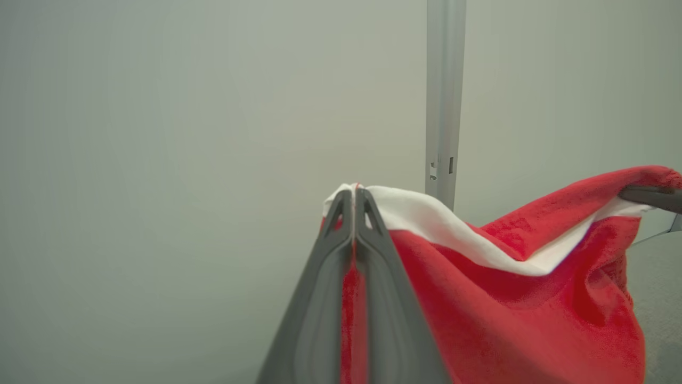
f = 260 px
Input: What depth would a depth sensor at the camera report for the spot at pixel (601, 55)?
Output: 20.5 in
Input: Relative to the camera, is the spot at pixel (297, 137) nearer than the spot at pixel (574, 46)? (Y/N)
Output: Y
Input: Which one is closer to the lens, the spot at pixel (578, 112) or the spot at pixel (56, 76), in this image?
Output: the spot at pixel (56, 76)
